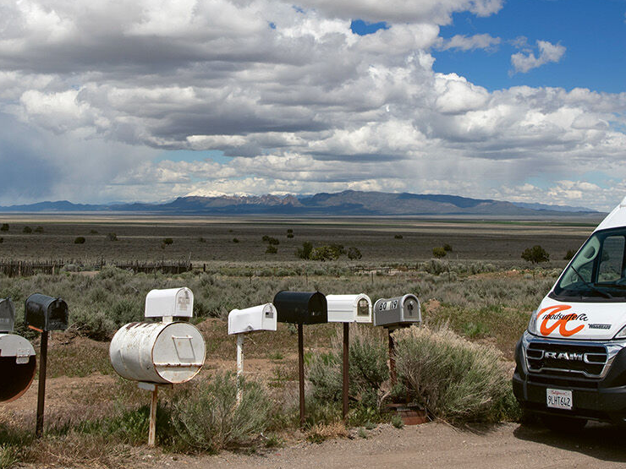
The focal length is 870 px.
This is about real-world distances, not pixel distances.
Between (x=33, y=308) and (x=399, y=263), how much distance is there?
47019mm

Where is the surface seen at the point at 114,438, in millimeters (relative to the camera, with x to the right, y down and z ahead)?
(-1783, 1839, 8384)

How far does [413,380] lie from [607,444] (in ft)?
7.59

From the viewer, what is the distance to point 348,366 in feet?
34.6

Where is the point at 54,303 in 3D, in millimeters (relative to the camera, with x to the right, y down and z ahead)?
(-2165, 570, 7719)

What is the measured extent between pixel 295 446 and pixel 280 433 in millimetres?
373

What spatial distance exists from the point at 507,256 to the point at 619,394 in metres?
63.2

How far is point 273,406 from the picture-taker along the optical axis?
30.6 feet

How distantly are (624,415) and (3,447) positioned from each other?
5276 mm

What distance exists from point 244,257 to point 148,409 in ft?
172

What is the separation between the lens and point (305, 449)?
8623mm

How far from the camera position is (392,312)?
9364 mm

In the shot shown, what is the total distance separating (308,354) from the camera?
1261cm

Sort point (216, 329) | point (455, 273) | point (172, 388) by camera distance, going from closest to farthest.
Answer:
point (172, 388) < point (216, 329) < point (455, 273)

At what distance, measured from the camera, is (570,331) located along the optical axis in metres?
8.20

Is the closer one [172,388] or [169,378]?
[169,378]

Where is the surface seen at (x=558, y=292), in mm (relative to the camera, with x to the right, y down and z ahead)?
(2596, 620, 9098)

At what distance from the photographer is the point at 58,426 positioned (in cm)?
872

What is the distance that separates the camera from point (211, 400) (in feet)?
27.9

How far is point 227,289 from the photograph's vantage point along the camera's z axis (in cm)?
2747

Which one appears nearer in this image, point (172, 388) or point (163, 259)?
point (172, 388)

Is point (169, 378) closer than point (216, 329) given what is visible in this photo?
Yes

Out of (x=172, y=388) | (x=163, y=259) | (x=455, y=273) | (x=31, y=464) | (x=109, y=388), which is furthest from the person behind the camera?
(x=163, y=259)
